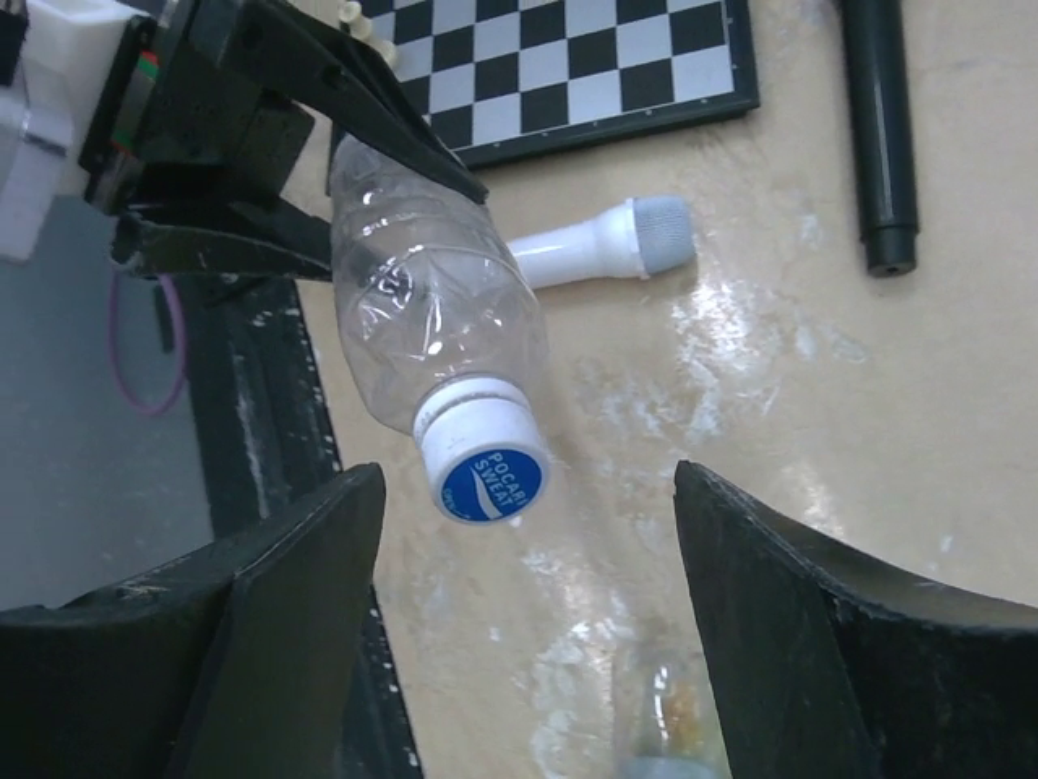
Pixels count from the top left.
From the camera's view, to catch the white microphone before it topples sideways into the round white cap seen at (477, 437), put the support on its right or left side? left
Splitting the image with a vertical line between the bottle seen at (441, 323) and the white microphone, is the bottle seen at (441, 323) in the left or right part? left
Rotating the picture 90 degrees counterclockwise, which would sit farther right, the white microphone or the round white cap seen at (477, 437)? the round white cap
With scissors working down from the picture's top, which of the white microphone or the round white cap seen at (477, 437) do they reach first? the white microphone
